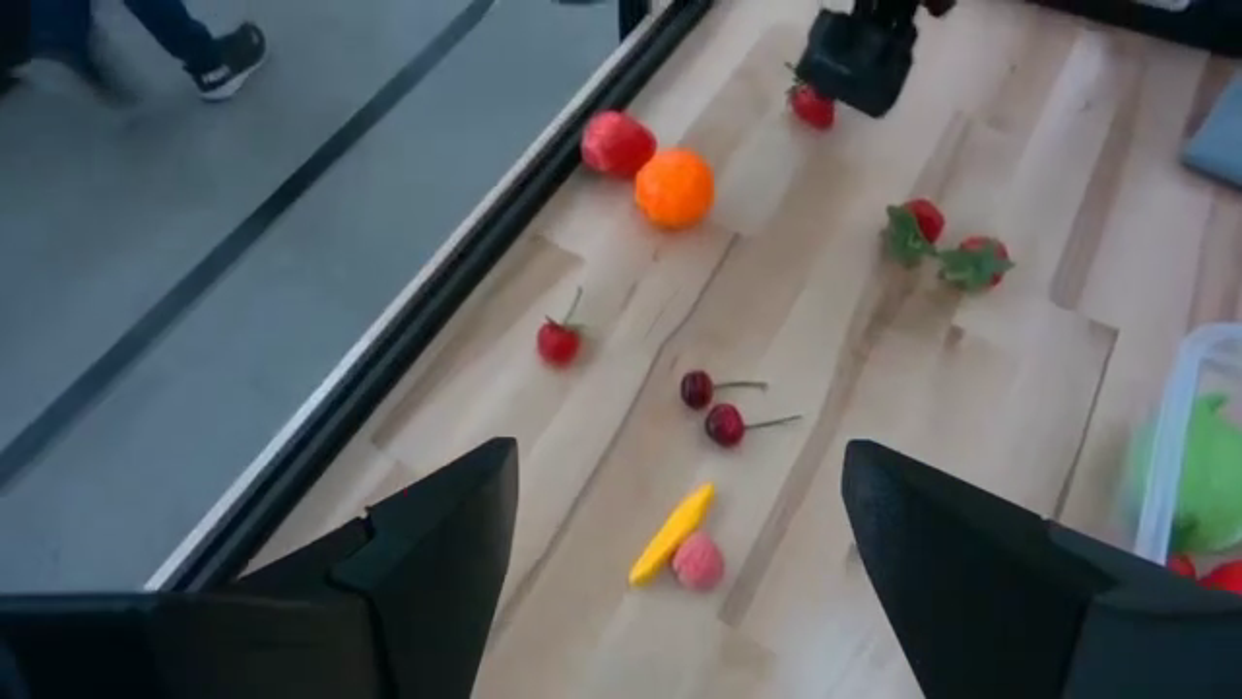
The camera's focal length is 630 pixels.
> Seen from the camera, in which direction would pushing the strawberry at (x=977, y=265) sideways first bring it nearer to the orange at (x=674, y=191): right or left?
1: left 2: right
1
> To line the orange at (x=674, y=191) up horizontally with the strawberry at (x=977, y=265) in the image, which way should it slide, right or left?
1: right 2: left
1
